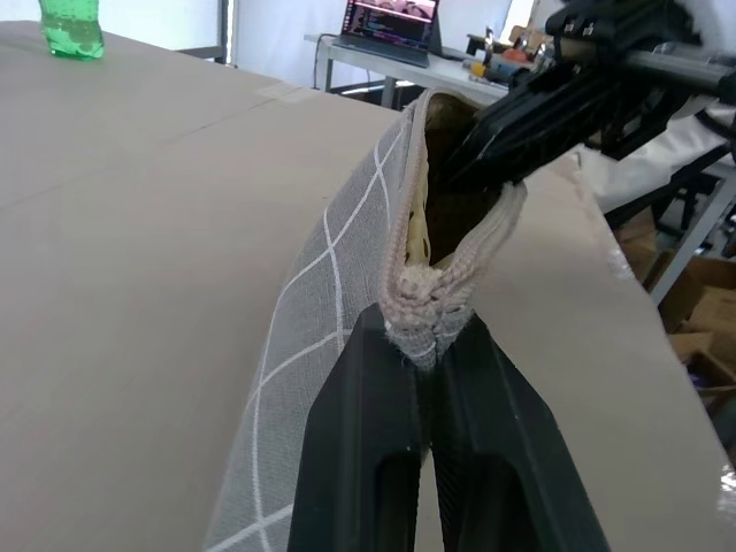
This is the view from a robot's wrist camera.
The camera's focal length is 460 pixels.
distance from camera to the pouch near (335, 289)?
around 12.7 centimeters
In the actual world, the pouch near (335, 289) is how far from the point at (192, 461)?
around 8.3 centimeters
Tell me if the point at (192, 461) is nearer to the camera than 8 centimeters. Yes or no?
no
